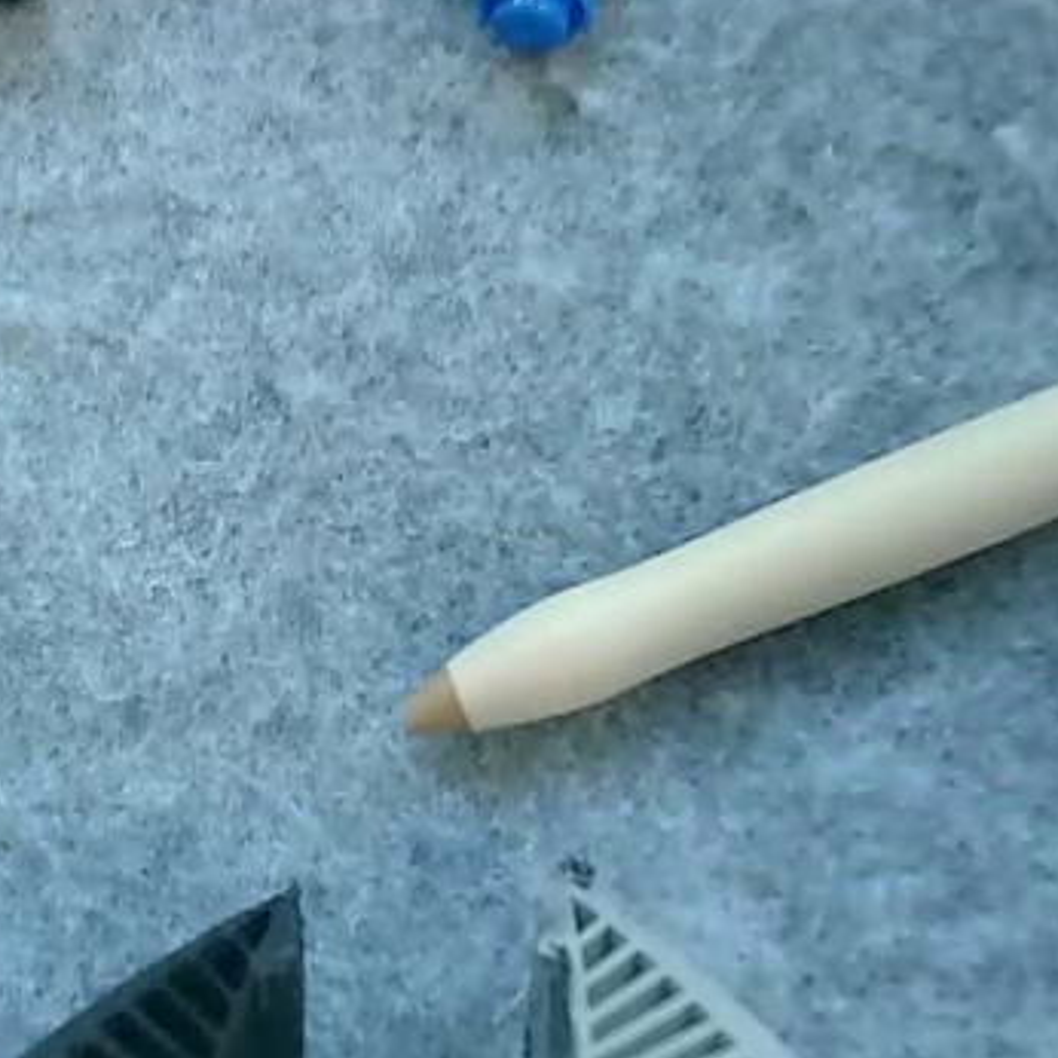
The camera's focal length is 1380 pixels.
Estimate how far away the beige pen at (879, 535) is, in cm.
15.1
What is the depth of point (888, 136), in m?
0.164
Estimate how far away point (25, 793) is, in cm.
17.1
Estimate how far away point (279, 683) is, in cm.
16.8
